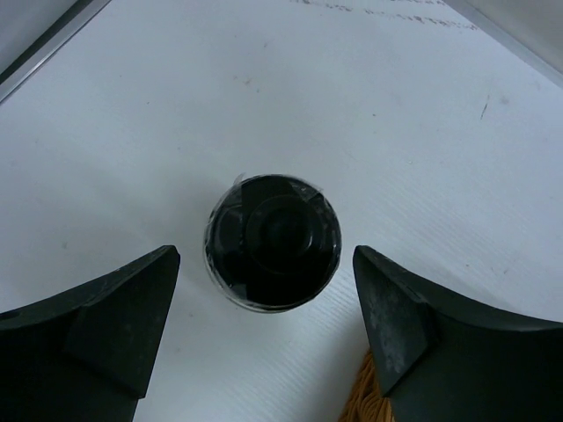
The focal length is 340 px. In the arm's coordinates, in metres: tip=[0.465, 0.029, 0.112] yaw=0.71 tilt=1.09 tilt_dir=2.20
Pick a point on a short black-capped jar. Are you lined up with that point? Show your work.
Short black-capped jar: at (273, 245)
Where the gripper would land, going straight down: (264, 254)
Error right in the image ≈ 0.001 m
Error up in the image ≈ 0.001 m
Image right, in the arm's axes = (cos(yaw), sin(yaw)) = (cos(0.71), sin(0.71)) = (0.758, 0.652)
Image up, in the arm's axes = (-sin(yaw), cos(yaw)) = (-0.652, 0.758)
Move = error right × image right + error up × image up = 0.001 × (0.758, 0.652) + 0.001 × (-0.652, 0.758) = (0.000, 0.001) m
Target = tip + move = (0.465, 0.029) + (0.000, 0.001) = (0.465, 0.030) m
Distance to move = √(0.000² + 0.001²) = 0.001 m
Lined up (within 0.02 m)? 0.001 < 0.02, so yes
